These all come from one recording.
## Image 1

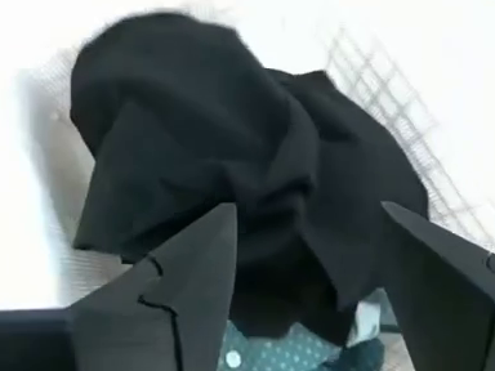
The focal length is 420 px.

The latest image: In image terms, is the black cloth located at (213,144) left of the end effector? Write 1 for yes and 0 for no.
1
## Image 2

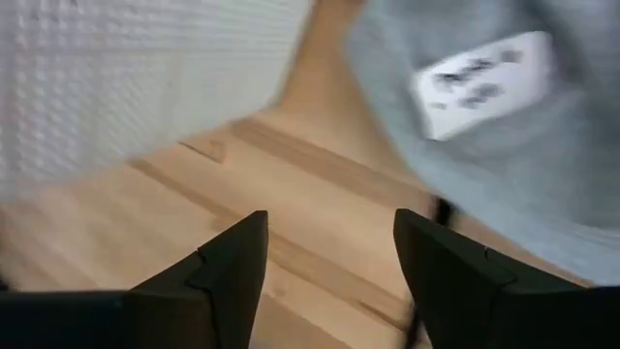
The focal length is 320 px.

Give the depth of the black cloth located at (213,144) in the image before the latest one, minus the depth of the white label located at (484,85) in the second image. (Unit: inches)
2.7 inches
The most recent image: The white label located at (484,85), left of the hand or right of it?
right
